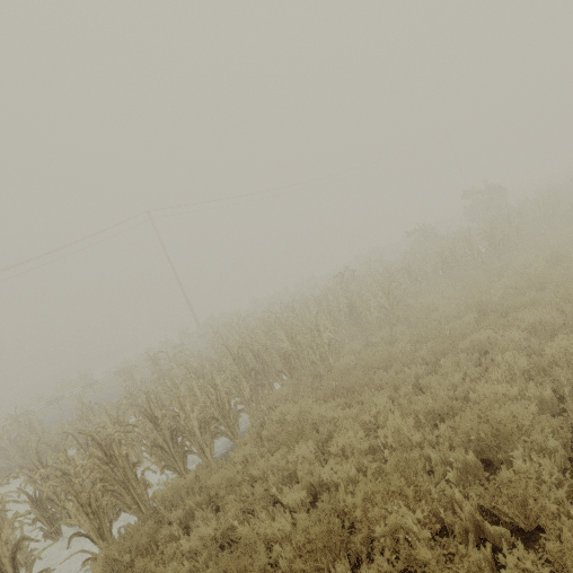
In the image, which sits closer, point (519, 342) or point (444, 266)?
point (519, 342)

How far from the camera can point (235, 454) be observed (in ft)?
21.4

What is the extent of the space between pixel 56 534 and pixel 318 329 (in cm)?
708

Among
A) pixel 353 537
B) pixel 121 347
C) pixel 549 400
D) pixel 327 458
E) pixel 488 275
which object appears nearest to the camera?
pixel 353 537

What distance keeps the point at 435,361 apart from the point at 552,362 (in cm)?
275

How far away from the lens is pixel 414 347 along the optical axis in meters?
8.67

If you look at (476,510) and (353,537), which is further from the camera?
(353,537)

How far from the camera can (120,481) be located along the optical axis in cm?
621

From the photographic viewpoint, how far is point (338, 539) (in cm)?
371

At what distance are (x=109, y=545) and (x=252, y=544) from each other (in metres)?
2.06

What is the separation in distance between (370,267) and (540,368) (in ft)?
47.0

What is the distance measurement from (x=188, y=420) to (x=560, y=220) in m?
17.4

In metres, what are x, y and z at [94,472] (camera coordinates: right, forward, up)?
(-3.12, 6.00, -3.07)

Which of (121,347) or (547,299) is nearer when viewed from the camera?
(547,299)

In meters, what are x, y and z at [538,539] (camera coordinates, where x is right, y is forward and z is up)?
(2.35, 3.02, -2.36)

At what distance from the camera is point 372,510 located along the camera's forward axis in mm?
3597

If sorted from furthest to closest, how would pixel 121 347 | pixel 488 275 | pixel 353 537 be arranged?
pixel 121 347
pixel 488 275
pixel 353 537

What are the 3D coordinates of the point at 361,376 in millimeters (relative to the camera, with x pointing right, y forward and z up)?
(1577, 7275, -1885)

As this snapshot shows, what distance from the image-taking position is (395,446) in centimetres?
482

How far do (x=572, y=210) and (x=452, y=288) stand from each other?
26.4 ft

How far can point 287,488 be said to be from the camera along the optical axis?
16.7 ft

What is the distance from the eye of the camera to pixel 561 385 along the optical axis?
4.73 meters
